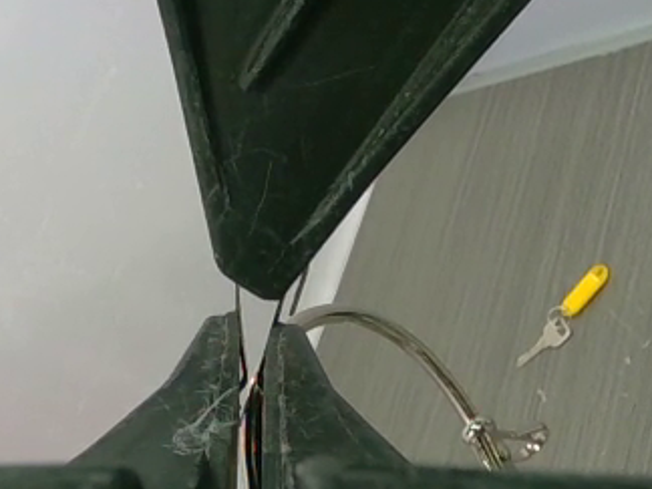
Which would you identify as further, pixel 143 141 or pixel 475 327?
pixel 143 141

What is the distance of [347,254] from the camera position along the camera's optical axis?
0.906m

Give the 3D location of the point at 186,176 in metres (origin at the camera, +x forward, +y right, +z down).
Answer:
(0.816, -0.147, -0.072)

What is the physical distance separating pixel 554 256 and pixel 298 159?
59.1 cm

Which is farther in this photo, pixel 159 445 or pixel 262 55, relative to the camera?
pixel 262 55

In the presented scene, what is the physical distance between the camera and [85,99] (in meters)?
0.754

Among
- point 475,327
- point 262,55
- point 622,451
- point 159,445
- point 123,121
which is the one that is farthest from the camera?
point 123,121

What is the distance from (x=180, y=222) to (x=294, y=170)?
0.708 m

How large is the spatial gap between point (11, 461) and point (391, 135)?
690 millimetres

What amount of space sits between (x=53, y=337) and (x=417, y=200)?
400 mm

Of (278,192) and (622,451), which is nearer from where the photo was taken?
(278,192)

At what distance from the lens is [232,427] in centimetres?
9.6

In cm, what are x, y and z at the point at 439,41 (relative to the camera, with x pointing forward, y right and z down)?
(10.7, 1.5, -2.7)

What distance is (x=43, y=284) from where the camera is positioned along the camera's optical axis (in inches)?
28.45

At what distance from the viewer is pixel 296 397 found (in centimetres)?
10.3

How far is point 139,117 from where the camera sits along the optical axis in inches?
31.03

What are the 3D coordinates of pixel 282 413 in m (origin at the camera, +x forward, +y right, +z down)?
(0.097, -0.005, 0.021)

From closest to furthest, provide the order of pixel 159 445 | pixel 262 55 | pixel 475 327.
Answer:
pixel 159 445
pixel 262 55
pixel 475 327

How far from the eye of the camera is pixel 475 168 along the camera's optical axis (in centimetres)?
80.7

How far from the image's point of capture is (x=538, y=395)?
623 mm

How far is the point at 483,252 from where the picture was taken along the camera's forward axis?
74.2cm

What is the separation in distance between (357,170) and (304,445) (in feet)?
0.147

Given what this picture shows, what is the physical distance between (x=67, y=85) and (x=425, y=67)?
0.700m
